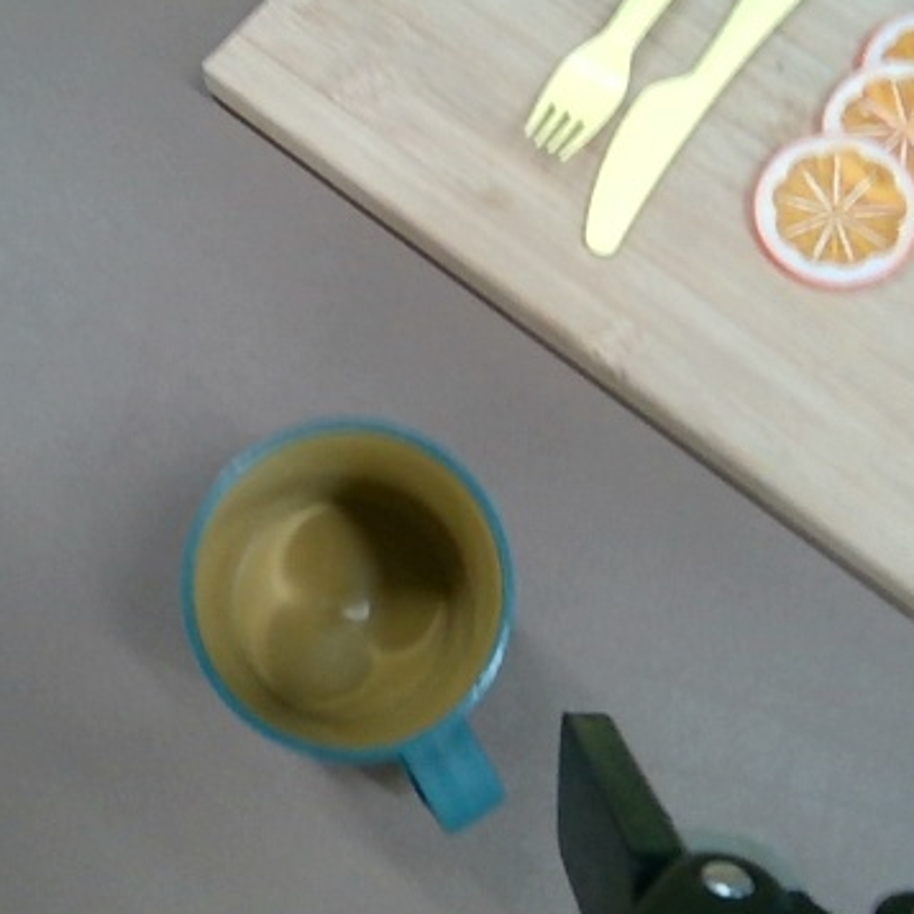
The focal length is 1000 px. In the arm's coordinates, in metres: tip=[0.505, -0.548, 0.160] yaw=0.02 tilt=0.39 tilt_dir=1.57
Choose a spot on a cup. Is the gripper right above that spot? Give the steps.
Cup: at (349, 587)
Going straight down, the gripper lands at: (298, 736)
Offset right in the image: about 0.017 m
Offset up in the image: about 0.048 m
Image right, in the arm's axes = (cos(yaw), sin(yaw)) = (cos(0.02), sin(0.02)) = (1.000, 0.020)
Image up, in the arm's axes = (-sin(yaw), cos(yaw)) = (-0.020, 1.000)
Move = offset right * image right + offset up * image up = 0.017 * (1.000, 0.020) + 0.048 * (-0.020, 1.000) = (0.016, 0.048) m
New position = tip + move = (0.505, -0.548) + (0.016, 0.048) = (0.521, -0.500) m
Length of the move = sqrt(0.016^2 + 0.048^2) = 0.051 m
Lined up (within 0.02 m)? 0.051 >= 0.02, so no
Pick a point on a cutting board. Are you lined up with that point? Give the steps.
Cutting board: at (899, 416)
Going straight down, the gripper lands at: (298, 736)
Offset right in the image: about 0.207 m
Offset up in the image: about 0.101 m
Image right, in the arm's axes = (cos(yaw), sin(yaw)) = (cos(0.02), sin(0.02)) = (1.000, 0.020)
Image up, in the arm's axes = (-sin(yaw), cos(yaw)) = (-0.020, 1.000)
Move = offset right * image right + offset up * image up = 0.207 * (1.000, 0.020) + 0.101 * (-0.020, 1.000) = (0.205, 0.105) m
New position = tip + move = (0.505, -0.548) + (0.205, 0.105) = (0.710, -0.443) m
Length of the move = sqrt(0.205^2 + 0.105^2) = 0.230 m
Lined up (within 0.02 m)? 0.230 >= 0.02, so no
